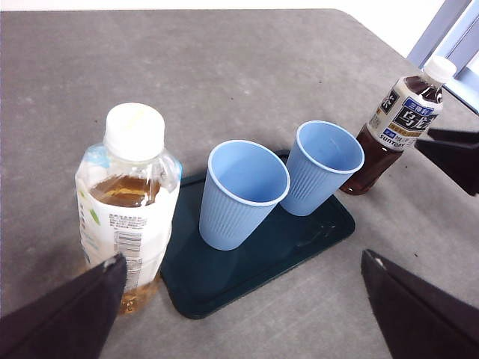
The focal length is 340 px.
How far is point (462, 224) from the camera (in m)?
0.544
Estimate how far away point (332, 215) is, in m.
0.468
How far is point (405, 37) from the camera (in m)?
1.384
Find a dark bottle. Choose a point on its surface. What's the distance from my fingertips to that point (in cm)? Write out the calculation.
Where the fingertips would meet: pixel (247, 261), depth: about 12.3 cm
Dark bottle: pixel (401, 120), depth: about 40.1 cm
Ahead = object depth - fingertip depth = 40.1 - 12.3 = 27.8 cm
Right of the fingertips: about 18.2 cm
Down from the fingertips: about -9.9 cm
Distance = sqrt(ahead^2 + right^2 + down^2) = sqrt(27.8^2 + 18.2^2 + (-9.9)^2) = 34.7 cm
